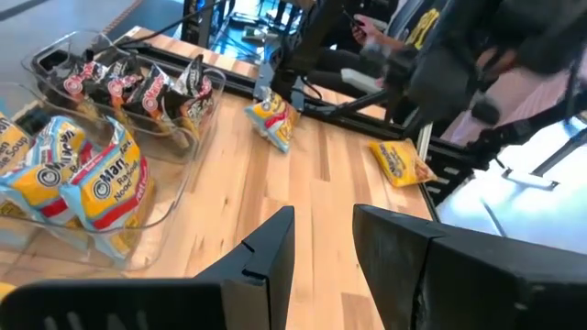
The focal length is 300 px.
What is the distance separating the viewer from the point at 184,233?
41.7cm

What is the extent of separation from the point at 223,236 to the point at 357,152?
1.387 ft

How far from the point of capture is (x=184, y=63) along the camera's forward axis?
71.1 cm

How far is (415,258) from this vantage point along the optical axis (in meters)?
0.065

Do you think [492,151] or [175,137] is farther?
[492,151]

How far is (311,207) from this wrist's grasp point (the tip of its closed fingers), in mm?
436

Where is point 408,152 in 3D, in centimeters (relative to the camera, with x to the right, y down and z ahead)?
(27.7, -3.8, 73.0)

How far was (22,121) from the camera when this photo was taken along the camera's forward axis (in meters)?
0.390

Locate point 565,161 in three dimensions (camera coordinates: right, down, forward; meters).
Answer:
(2.502, -0.057, 2.725)

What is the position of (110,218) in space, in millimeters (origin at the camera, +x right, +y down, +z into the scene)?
(-206, 56, 327)

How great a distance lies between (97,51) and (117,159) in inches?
11.58

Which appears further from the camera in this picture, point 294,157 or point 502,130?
point 502,130

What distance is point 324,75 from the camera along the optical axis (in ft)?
3.632

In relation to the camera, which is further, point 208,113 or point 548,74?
point 208,113

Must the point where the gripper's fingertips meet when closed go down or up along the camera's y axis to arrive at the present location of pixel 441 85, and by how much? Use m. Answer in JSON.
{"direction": "up", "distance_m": 0.104}

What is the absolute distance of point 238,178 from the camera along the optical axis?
531mm

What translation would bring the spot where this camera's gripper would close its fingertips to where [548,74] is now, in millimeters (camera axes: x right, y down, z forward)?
(218, -103, 155)

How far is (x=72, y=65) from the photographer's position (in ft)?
1.513

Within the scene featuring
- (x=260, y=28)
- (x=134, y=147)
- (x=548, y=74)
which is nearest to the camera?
(x=548, y=74)

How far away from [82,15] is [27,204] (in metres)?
2.704

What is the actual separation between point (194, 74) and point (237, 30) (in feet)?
7.484

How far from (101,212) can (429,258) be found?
0.349 meters

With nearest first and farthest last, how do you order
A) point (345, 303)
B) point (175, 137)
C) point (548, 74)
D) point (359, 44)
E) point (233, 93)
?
1. point (548, 74)
2. point (345, 303)
3. point (175, 137)
4. point (233, 93)
5. point (359, 44)

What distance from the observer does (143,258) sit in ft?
1.217

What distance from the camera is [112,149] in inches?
13.19

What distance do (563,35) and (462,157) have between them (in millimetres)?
663

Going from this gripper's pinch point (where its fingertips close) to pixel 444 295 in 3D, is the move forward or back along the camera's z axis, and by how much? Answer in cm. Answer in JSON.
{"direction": "back", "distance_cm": 5.7}
